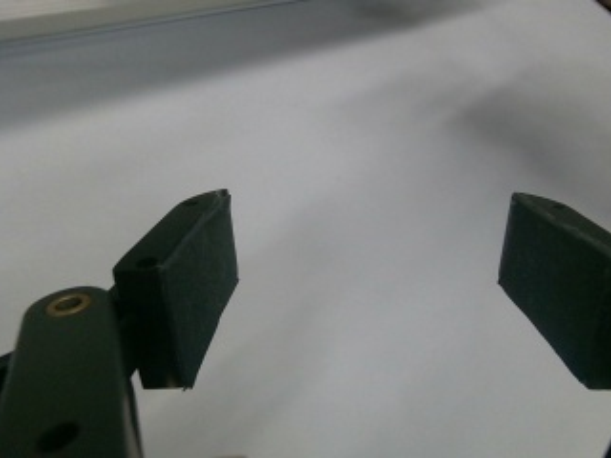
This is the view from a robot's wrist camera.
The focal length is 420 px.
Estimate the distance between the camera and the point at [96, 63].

About 20.8 cm

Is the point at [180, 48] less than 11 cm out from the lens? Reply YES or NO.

NO

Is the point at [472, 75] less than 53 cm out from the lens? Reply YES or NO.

YES

